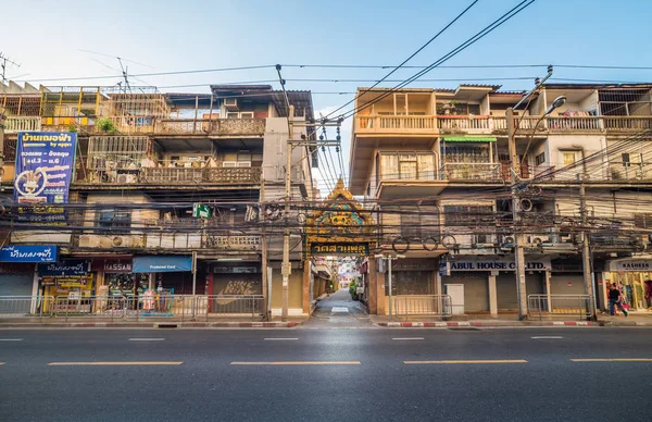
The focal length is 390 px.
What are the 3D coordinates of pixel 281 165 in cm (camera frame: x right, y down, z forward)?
(-278, -285, 2441)

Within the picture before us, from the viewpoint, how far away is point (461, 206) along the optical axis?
2383 centimetres

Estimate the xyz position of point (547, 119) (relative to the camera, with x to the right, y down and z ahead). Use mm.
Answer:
(13947, -5791, 24391)

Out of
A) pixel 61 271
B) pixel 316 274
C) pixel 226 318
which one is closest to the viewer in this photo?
pixel 226 318

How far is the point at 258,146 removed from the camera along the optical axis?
85.8ft

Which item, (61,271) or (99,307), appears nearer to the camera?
(99,307)

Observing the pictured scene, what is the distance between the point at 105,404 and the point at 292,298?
18.1 meters

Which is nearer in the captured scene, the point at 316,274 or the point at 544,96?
the point at 544,96

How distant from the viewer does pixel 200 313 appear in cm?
1894

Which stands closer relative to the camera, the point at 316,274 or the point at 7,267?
the point at 7,267

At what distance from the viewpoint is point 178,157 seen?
26734mm

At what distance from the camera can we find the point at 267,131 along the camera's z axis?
2488cm

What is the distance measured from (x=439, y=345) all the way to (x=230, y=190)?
56.7 ft

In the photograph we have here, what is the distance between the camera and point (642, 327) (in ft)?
53.5

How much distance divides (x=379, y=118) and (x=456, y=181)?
6.07m

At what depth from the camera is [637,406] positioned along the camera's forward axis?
17.7 ft

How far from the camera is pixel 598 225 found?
22.0 meters

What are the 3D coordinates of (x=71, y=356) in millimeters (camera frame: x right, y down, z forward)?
(-5930, 3376, 9000)

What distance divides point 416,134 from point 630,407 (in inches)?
780

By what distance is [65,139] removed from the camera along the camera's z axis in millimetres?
23781

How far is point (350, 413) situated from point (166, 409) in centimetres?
250

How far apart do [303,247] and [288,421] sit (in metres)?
17.8

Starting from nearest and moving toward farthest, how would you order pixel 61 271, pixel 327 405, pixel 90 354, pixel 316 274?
pixel 327 405, pixel 90 354, pixel 61 271, pixel 316 274
